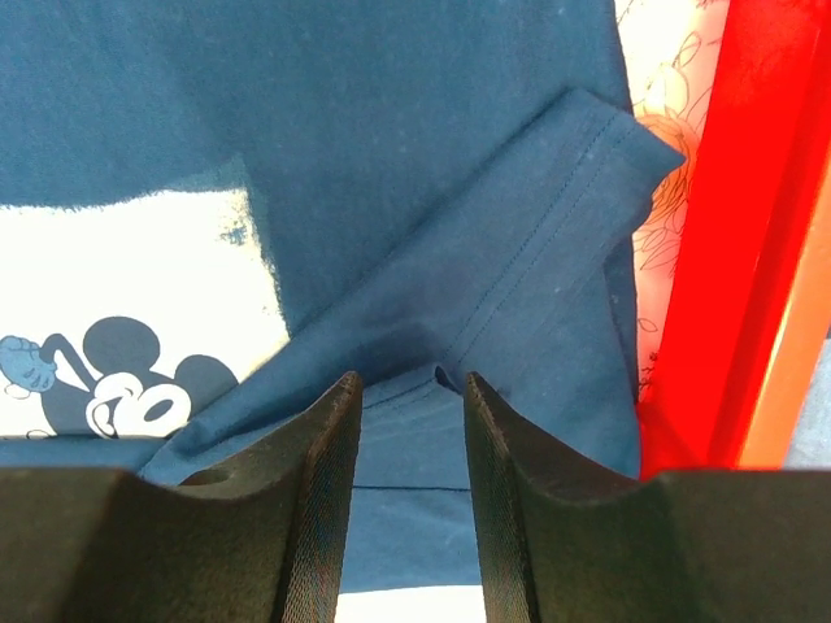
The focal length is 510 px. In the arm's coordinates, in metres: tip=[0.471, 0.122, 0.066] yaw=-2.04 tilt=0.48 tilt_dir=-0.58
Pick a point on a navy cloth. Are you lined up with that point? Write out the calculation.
Navy cloth: pixel (455, 169)
Going straight down, the gripper lands at: (405, 323)
Gap right in the image ≈ 0.017 m
Gap up in the image ≈ 0.055 m
Image right, in the arm's axes = (cos(yaw), sin(yaw)) = (cos(-2.04), sin(-2.04)) = (-0.452, -0.892)
Image up, in the arm's axes = (-sin(yaw), cos(yaw)) = (0.892, -0.452)
Move = gap right × image right + gap up × image up = 0.017 × (-0.452, -0.892) + 0.055 × (0.892, -0.452) = (0.041, -0.040) m
New position = tip + move = (0.471, 0.122) + (0.041, -0.040) = (0.512, 0.082) m
Length of the move = √(0.041² + (-0.040)²) = 0.057 m
Lined up (within 0.02 m)? 0.057 ≥ 0.02, so no
